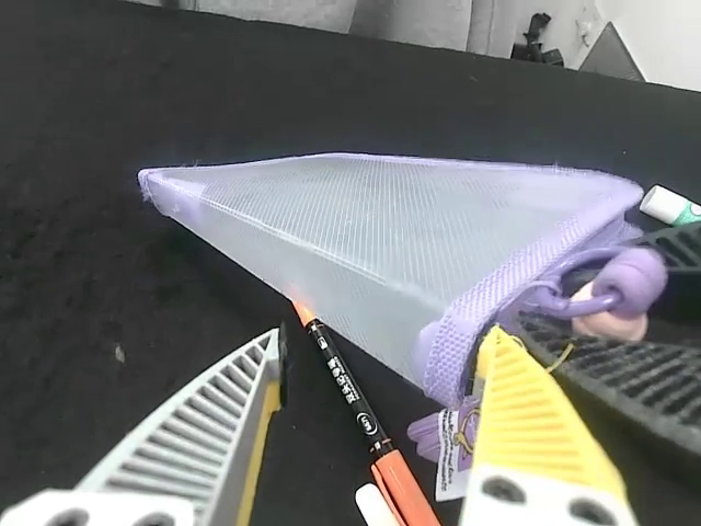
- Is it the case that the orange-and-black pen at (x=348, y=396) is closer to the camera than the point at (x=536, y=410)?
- nope
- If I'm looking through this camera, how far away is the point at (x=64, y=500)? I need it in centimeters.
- 7.0 cm
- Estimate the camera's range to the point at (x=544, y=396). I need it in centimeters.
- 10.1 cm
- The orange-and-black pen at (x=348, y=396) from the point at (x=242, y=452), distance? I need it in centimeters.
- 16.5 cm
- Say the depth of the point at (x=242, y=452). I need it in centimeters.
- 9.6 cm
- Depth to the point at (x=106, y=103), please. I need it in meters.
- 0.337 m
